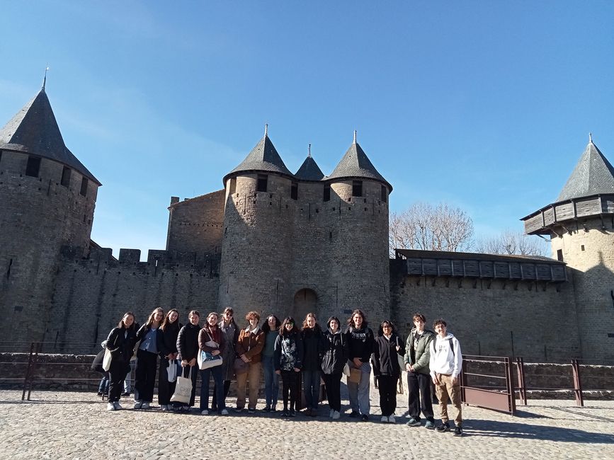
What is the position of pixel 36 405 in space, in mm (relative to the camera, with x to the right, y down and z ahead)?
(-4672, 3039, 7426)

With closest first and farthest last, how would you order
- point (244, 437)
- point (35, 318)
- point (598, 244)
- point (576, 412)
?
point (244, 437), point (576, 412), point (35, 318), point (598, 244)

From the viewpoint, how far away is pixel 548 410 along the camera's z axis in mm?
8430

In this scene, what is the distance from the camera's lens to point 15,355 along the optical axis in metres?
9.51

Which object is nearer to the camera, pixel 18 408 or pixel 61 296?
pixel 18 408

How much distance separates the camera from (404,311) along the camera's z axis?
20.3 metres

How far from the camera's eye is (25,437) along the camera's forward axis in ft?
17.8

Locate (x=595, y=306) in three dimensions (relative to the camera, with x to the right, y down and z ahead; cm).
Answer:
(1374, 366, 2050)

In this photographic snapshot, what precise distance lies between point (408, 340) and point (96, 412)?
16.6ft

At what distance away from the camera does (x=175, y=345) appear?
7.06 metres

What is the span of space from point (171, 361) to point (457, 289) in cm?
1702

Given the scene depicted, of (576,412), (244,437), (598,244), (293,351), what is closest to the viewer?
(244,437)

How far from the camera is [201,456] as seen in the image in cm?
472

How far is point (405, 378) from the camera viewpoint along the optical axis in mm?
11289

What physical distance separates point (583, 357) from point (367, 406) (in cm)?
1833

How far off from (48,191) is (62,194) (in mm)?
650

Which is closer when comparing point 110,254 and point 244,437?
point 244,437

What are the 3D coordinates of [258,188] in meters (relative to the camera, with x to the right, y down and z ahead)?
(-2.13, -1.81, 18.77)

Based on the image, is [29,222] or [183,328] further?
[29,222]

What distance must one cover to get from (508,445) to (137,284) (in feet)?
56.2

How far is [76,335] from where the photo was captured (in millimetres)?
18281

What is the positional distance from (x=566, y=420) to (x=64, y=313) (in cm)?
1849

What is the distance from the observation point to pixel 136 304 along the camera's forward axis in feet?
62.5
